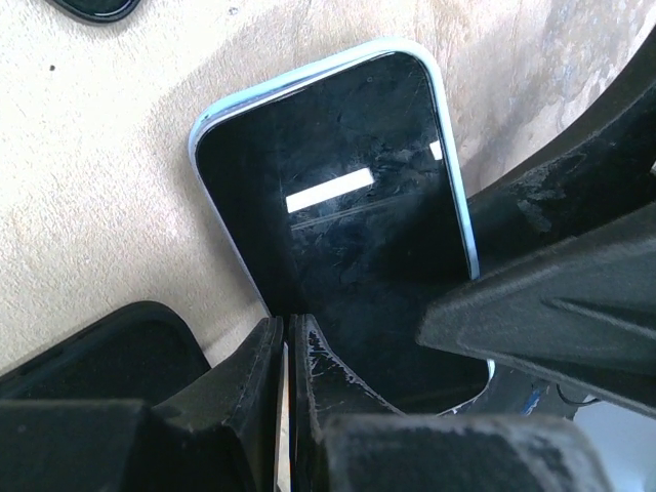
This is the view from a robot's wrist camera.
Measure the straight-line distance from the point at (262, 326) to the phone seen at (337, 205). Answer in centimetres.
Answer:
4.3 centimetres.
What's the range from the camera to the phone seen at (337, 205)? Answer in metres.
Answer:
0.137 metres.
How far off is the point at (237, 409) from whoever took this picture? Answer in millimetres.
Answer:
71 millimetres.
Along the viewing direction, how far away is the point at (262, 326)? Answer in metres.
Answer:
0.128 metres.
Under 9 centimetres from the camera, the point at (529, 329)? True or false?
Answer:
False.
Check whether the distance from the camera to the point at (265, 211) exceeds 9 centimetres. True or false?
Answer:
True.
